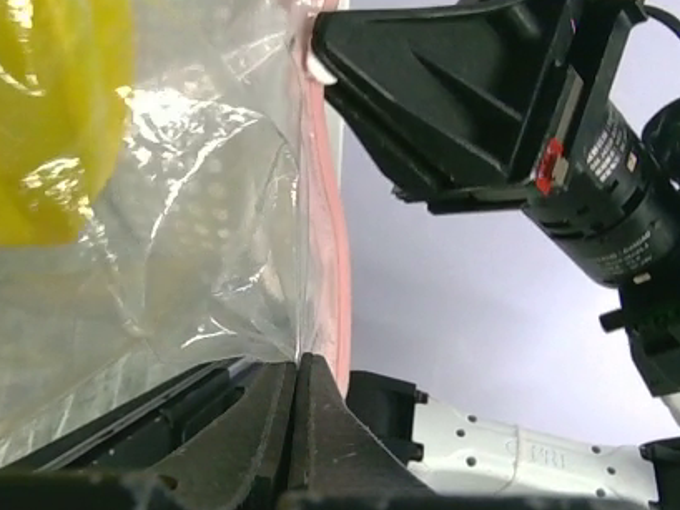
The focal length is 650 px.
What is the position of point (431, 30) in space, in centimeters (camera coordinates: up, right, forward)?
(7.4, 3.0, 22.0)

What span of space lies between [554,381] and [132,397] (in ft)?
1.787

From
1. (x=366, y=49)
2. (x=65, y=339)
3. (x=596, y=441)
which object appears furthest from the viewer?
(x=596, y=441)

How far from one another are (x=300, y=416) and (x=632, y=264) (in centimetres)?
24.0

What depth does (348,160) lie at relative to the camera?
0.784 metres

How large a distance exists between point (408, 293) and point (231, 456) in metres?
0.710

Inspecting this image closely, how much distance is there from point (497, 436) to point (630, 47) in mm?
474

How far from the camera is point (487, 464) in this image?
0.460 meters

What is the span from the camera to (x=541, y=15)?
0.793 ft

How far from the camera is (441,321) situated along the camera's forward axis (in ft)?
2.568

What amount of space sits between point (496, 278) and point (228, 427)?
699mm

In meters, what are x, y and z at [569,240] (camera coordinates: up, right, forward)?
(0.007, 0.102, 0.292)

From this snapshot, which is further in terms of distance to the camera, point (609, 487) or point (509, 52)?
point (609, 487)

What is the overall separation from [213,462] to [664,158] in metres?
0.261

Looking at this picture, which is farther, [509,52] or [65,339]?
[65,339]

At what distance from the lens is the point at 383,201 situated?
0.781m

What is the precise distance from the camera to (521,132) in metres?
0.227

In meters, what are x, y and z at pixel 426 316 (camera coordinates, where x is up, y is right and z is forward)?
(-0.075, 0.104, 0.786)

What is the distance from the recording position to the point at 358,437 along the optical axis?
0.302 feet

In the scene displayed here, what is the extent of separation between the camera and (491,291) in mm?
768

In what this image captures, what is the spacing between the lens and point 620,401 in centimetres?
75.2

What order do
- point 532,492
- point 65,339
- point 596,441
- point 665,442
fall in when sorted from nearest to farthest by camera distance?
1. point 65,339
2. point 532,492
3. point 665,442
4. point 596,441

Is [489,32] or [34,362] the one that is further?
[34,362]
